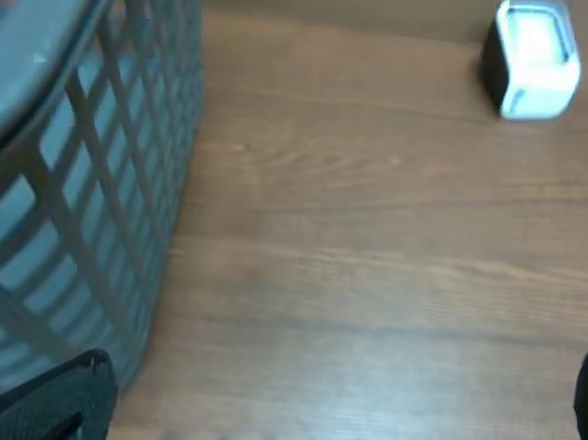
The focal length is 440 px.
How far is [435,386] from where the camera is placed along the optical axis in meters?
0.33

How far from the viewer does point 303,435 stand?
1.027 ft

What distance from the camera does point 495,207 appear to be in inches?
17.33

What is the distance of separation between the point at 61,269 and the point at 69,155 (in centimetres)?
4.5

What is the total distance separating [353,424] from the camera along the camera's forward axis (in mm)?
317

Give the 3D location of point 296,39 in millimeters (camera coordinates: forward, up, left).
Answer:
(600, 246, -5)

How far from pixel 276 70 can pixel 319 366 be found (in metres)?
0.37

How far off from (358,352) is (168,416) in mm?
147

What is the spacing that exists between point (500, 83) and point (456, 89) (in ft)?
0.19

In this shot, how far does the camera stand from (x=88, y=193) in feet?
0.61

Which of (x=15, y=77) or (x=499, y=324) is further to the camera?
(x=499, y=324)

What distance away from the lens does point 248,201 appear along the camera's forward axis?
43.6cm

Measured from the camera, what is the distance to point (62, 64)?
0.12 metres

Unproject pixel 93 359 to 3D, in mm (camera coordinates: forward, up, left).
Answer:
(90, -28, 39)

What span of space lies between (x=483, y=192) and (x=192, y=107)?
0.998ft

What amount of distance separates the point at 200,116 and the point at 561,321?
0.40 metres

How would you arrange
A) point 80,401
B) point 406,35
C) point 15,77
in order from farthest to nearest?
point 406,35, point 15,77, point 80,401

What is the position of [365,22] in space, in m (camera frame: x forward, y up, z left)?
(0.628, 0.288, -0.105)

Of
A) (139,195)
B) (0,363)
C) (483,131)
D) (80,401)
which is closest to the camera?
(80,401)

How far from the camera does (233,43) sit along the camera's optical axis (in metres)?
0.59

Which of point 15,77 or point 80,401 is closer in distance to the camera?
point 80,401

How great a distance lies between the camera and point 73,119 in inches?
6.43

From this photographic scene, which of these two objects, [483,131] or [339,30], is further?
[339,30]
